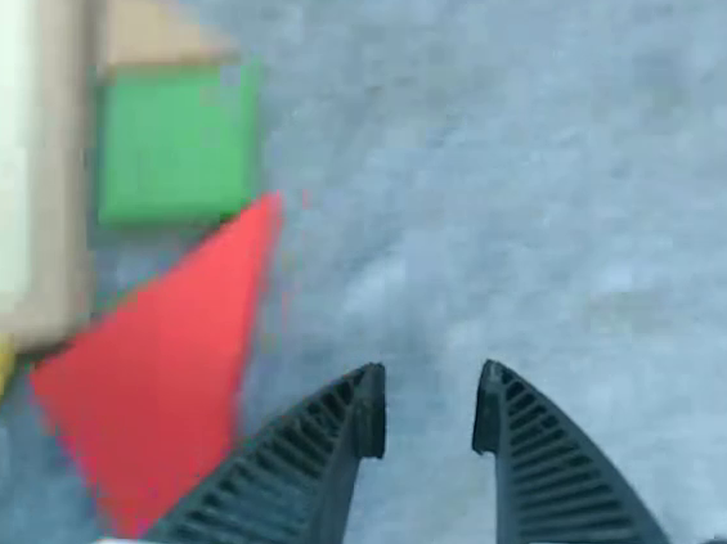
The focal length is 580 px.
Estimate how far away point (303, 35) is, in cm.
15.5
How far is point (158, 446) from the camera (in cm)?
13.1
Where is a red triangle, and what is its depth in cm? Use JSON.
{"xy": [161, 400], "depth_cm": 13.3}
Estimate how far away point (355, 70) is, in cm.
15.3
